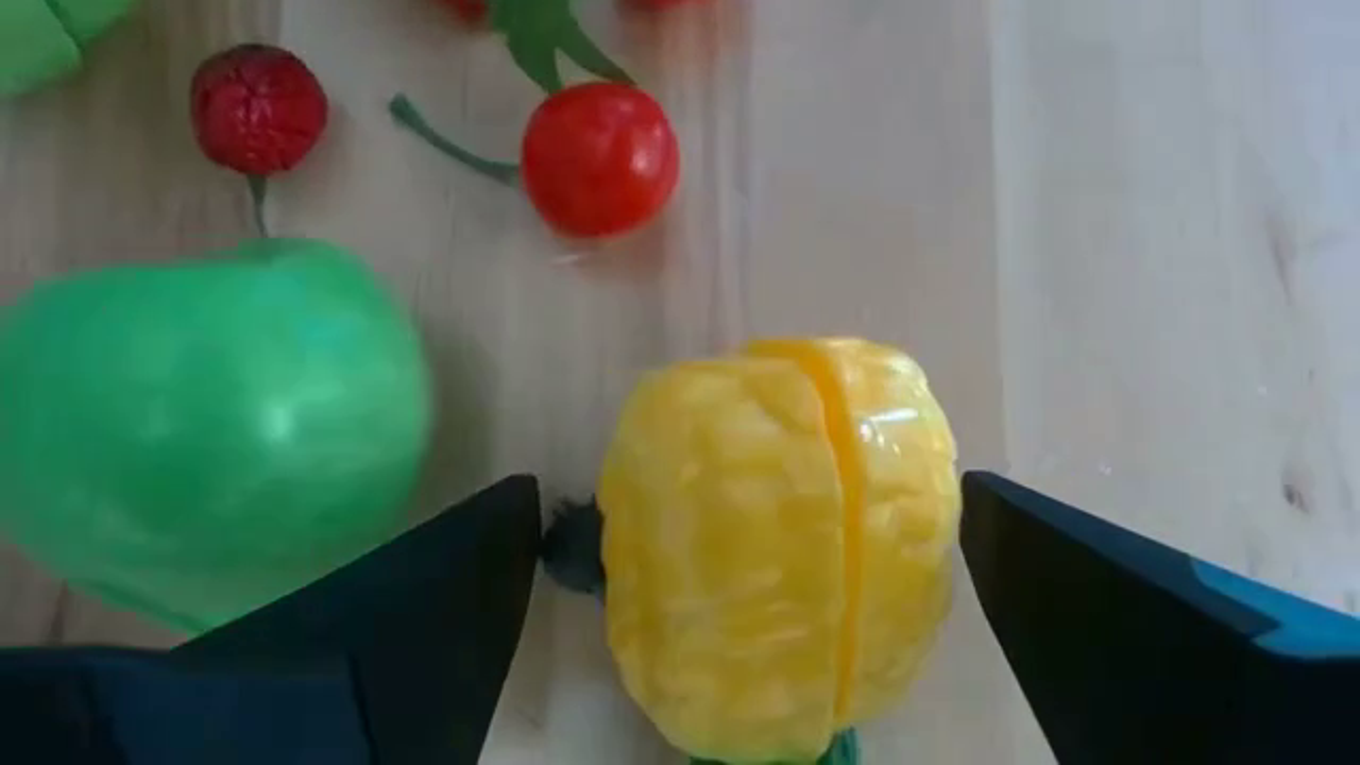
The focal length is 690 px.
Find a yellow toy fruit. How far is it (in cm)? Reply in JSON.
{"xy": [780, 485], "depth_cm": 8.2}
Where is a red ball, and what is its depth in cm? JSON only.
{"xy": [262, 107], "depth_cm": 11.2}
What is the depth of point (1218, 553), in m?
0.12
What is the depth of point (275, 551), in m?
0.08
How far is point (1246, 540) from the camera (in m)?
0.13
